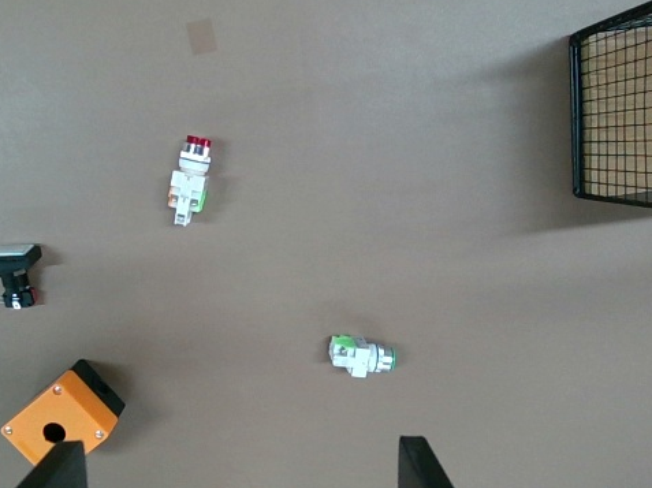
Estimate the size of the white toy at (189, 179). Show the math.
Physical size ≈ 8.2 cm
Opposite edges: (182, 224), (197, 136)
Size in pixels = sqrt((197 - 182)^2 + (224 - 136)^2) = 89 px
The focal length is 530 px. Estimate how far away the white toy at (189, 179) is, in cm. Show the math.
Depth = focal length * physical size / size in pixels = 530 * 8.2 / 89 = 48.8 cm
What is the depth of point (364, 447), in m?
0.568
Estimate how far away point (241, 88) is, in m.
0.496
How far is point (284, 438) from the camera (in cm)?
56.4
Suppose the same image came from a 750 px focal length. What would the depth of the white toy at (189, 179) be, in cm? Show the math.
Depth = focal length * physical size / size in pixels = 750 * 8.2 / 89 = 69.1 cm
